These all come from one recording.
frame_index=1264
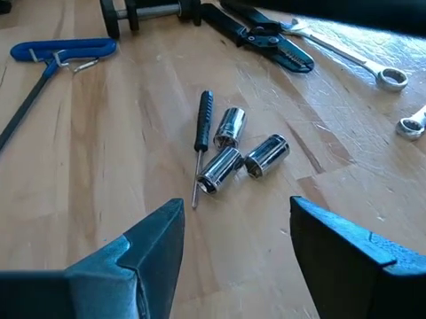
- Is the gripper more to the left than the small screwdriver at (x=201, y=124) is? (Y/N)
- N
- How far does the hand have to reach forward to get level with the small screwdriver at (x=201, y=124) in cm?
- 10.0 centimeters
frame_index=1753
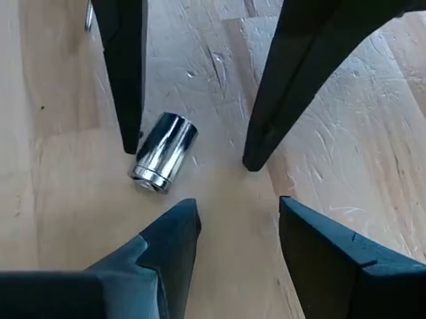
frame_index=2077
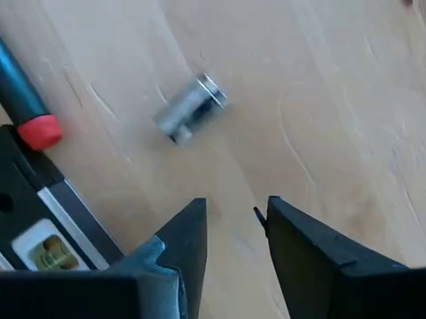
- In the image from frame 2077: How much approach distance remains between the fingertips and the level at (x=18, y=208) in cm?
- 0.7 centimeters
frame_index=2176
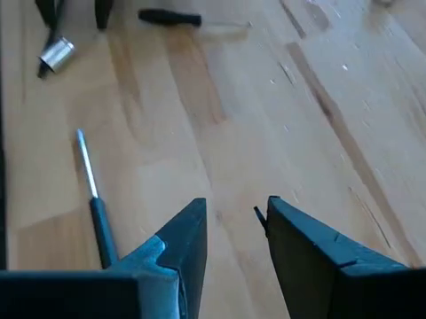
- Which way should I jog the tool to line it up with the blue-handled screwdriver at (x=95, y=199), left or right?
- left
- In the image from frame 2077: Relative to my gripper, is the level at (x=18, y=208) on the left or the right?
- left
